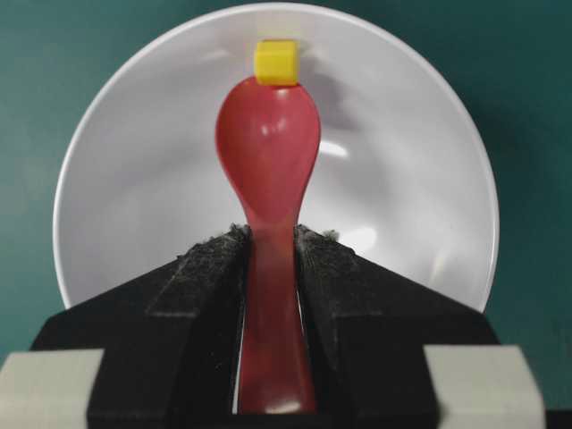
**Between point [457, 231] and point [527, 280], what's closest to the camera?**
point [457, 231]

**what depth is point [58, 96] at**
283 millimetres

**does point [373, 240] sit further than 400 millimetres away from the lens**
no

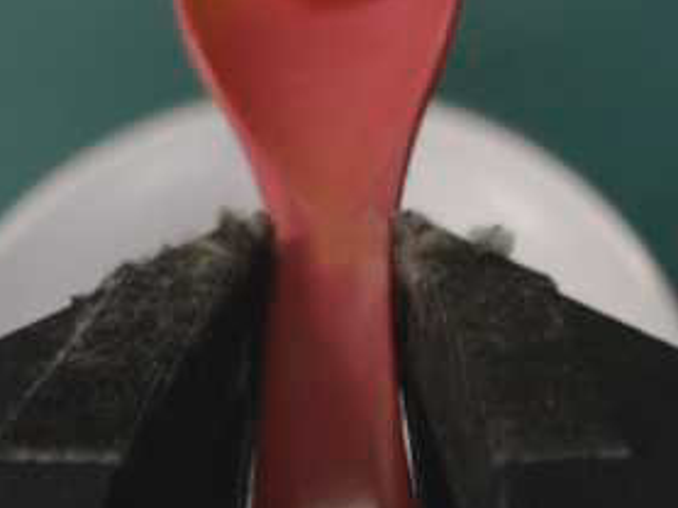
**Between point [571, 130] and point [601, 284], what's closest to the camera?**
point [601, 284]

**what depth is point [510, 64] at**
408 millimetres

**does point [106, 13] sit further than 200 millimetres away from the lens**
yes

